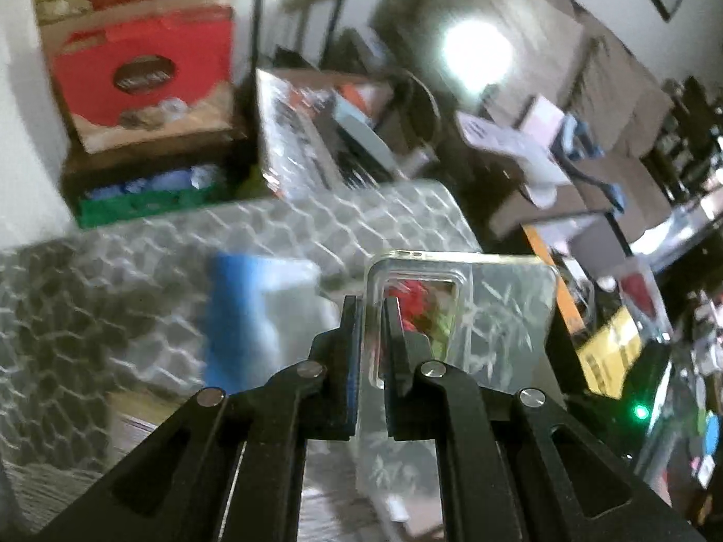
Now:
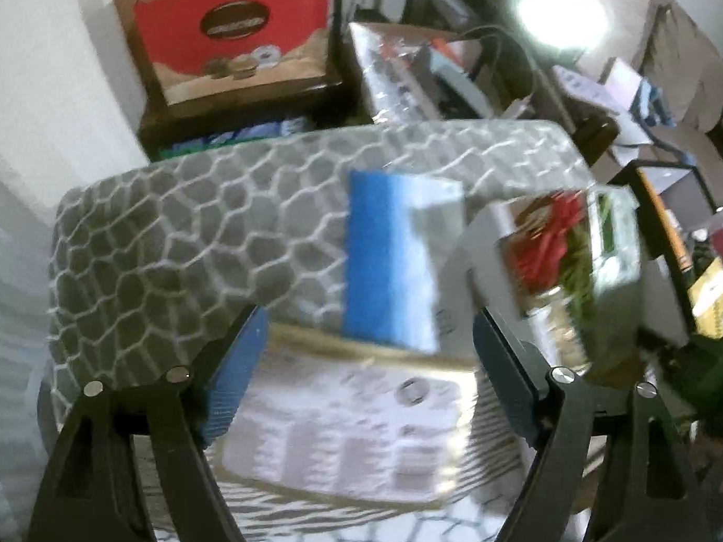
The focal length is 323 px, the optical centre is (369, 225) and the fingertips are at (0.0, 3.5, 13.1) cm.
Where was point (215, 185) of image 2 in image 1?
[102, 262]
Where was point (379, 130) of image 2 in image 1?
[244, 210]
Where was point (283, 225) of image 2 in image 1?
[155, 303]
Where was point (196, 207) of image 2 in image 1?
[88, 282]
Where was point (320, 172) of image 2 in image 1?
[186, 253]
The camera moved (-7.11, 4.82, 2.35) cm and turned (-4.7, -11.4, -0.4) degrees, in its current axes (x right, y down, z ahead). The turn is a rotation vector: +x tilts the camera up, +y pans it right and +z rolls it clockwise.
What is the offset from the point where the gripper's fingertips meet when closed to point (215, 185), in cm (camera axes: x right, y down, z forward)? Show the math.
Same point in image 1: (102, 262)
Lens distortion: too large to triangulate
Depth by eye ~ 25.0 cm
Right of the camera ~ -13.1 cm
Down from the camera ~ -3.4 cm
Offset = (right, down, depth) - fingertips = (-13.1, -3.4, 25.0) - (0.0, 3.5, 13.1) = (-13.1, -6.9, 11.9) cm
Between the fingers? no
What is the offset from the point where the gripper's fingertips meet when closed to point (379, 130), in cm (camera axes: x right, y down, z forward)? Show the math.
Same point in image 1: (244, 210)
Lens distortion: too large to triangulate
Depth by eye ~ 29.9 cm
Right of the camera ~ 0.9 cm
Down from the camera ~ -9.1 cm
Offset = (right, down, depth) - fingertips = (0.9, -9.1, 29.9) - (0.0, 3.5, 13.1) = (0.9, -12.6, 16.8) cm
Between the fingers? no
